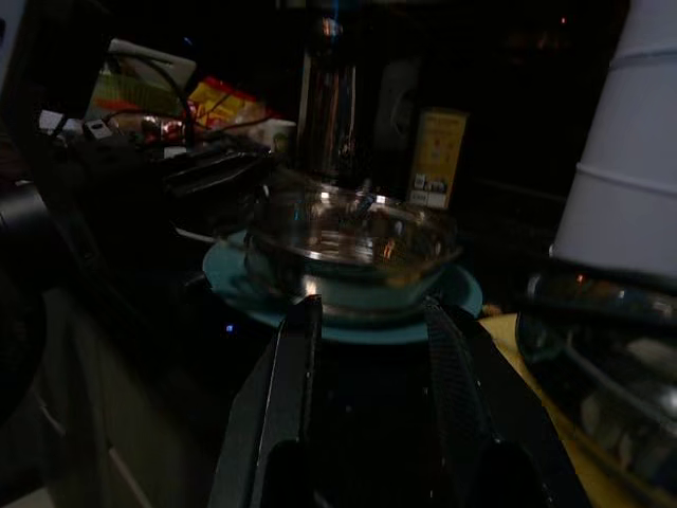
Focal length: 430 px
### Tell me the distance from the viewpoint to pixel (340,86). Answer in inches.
Around 21.6 inches

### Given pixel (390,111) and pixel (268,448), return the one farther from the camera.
Pixel (390,111)

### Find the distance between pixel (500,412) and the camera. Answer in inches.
Around 2.8 inches

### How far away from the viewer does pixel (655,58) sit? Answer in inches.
Around 14.1 inches

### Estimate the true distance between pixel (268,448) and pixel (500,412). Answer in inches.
Around 1.5 inches

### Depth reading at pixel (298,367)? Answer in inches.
Around 3.2 inches

